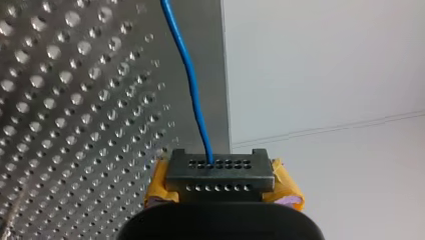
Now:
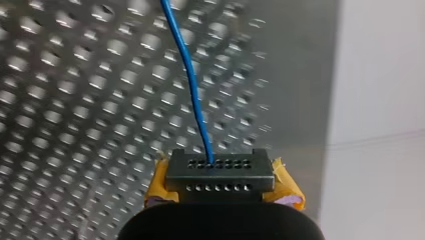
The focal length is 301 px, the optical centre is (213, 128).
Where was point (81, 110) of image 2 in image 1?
out of view
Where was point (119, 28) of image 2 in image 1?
[20, 40]
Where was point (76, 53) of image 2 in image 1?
out of view
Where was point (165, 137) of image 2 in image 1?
[81, 134]
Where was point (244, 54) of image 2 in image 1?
[140, 61]
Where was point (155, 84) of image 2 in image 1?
[62, 88]
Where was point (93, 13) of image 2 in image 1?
out of view
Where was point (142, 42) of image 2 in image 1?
[43, 52]
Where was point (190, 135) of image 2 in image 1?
[105, 132]
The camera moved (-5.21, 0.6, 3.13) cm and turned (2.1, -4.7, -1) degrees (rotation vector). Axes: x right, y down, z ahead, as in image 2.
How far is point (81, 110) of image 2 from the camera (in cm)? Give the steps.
In image 1: out of view, so can't triangulate
Depth: about 20.4 cm
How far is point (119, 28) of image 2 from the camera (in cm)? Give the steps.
In image 1: (20, 40)
Lens distortion: small
Corrected for the turn = (20, 40) rotated by (-2.1, 4.7, 1) degrees = (56, 53)
Shift in x = 56 - 119 = -63 px
Pixels from centre = 56 - 213 = -157 px
Depth = (focal length * move right - pixels from centre * move ahead) / shift = (301 * (-5.21) - (-157) * 3.13) / (-63) = (-1568.21 - (-491.41)) / (-63) = -1076.8 / (-63) = 17.1 cm
